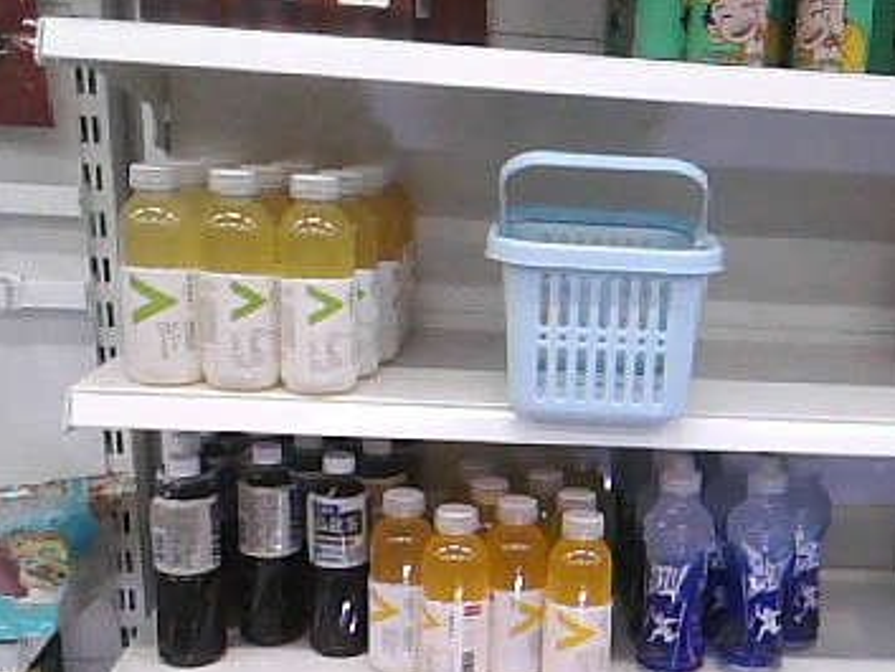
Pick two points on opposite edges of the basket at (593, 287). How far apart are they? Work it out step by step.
Real size ≈ 16.2 cm
Edges: (505, 283), (703, 294)
Apparent size = √((703 − 505)² + (294 − 283)²) = 198 px
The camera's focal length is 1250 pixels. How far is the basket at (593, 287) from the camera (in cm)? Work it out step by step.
Depth = focal length × real size ÷ apparent size = 1250 × 16.2 ÷ 198 = 102.3 cm
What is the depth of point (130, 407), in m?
1.062
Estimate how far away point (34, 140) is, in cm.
129.9
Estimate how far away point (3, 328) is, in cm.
135.9
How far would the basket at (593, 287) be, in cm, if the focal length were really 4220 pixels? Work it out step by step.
Depth = focal length × real size ÷ apparent size = 4220 × 16.2 ÷ 198 = 345.3 cm
